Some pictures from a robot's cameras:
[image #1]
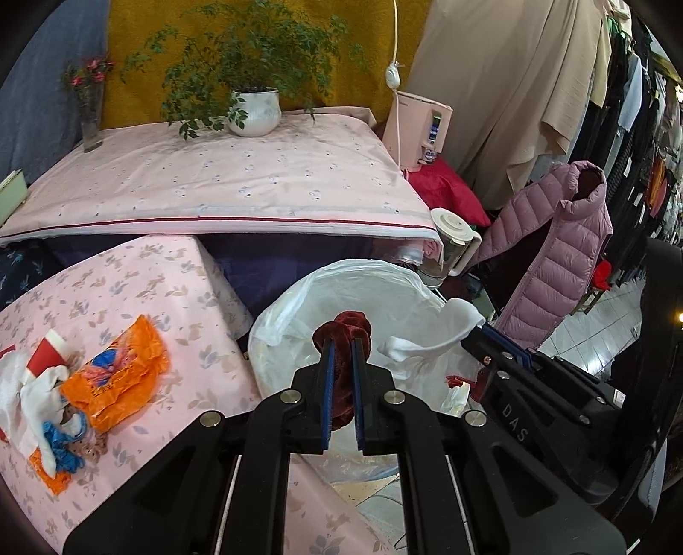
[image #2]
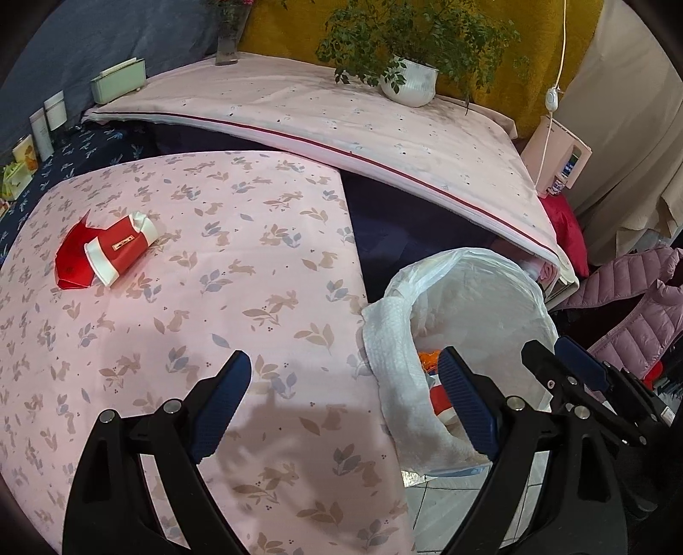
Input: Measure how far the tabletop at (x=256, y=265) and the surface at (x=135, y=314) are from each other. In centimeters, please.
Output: They're about 13.9 centimeters apart.
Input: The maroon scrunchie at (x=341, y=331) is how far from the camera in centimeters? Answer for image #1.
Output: It's 13.0 centimeters away.
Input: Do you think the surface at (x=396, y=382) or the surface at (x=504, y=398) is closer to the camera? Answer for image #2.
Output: It looks like the surface at (x=504, y=398) is nearer.
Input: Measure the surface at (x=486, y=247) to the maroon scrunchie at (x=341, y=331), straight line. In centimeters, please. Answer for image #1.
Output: It comes to 80.7 centimeters.
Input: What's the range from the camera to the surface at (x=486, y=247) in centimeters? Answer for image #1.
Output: It's 77.0 centimeters away.
